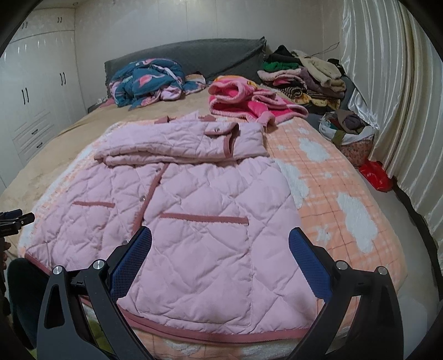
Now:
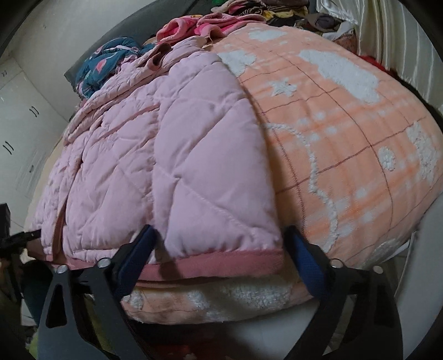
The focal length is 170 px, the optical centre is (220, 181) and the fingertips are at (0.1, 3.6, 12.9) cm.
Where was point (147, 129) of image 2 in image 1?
[244, 246]
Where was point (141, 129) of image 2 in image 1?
[239, 243]
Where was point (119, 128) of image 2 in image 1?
[206, 221]
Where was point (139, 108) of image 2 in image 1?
[223, 208]
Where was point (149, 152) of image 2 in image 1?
[248, 266]
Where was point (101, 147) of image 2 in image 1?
[186, 231]
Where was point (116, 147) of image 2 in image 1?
[209, 244]
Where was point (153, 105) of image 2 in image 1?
[242, 218]
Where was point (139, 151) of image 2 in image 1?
[240, 263]
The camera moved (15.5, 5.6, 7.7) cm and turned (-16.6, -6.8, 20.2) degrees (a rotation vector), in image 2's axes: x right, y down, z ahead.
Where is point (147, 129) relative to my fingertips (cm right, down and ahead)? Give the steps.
Match in image 1: (244, 246)
Lens distortion: too large to triangulate
Depth ≈ 16.0 cm
Right of the camera ≈ -7.6 cm
Down from the camera ≈ -5.5 cm
Offset = (right, down, depth) − fingertips = (-7.6, -5.5, 16.0) − (0.1, 3.6, 12.9) = (-7.7, -9.1, 3.1) cm
If I closed now, would that point be between the fingertips? no
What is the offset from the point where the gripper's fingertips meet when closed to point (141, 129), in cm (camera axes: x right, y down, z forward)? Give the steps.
Match in image 1: (239, 243)
Lens distortion: too large to triangulate
Depth ≈ 16.5 cm
Right of the camera ≈ -8.6 cm
Down from the camera ≈ -5.7 cm
Offset = (right, down, depth) − fingertips = (-8.6, -5.7, 16.5) − (0.1, 3.6, 12.9) = (-8.7, -9.3, 3.6) cm
If I closed now, would that point be between the fingertips? no
